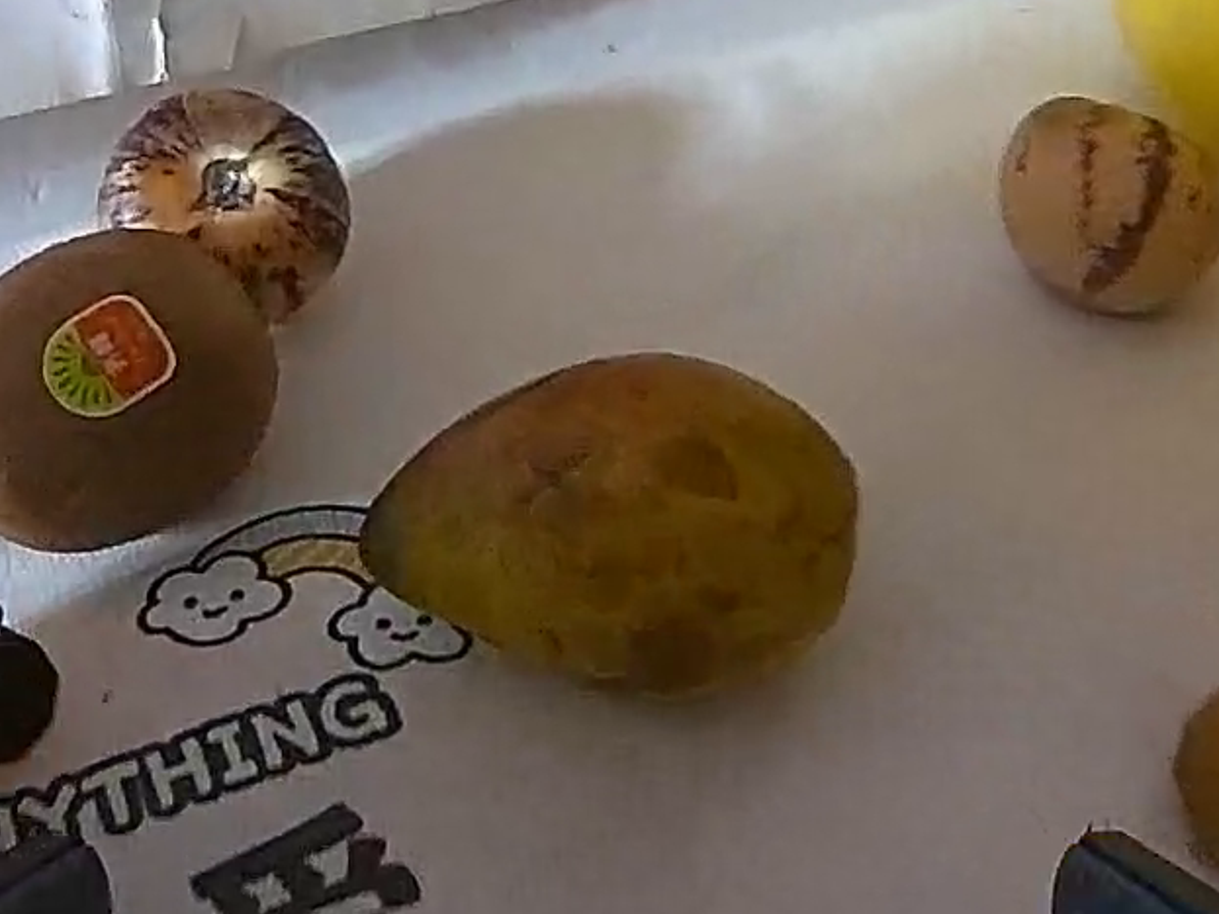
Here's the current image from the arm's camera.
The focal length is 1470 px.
From the point of view of a person staring straight into this camera, is the small brown fruit at (100, 394) toward their right or left?
[A] right [B] left
Answer: A
Left or right: which direction should I push the small brown fruit at (100, 394) to widen its gap from the photo's centre line?
[A] right [B] left
Answer: B
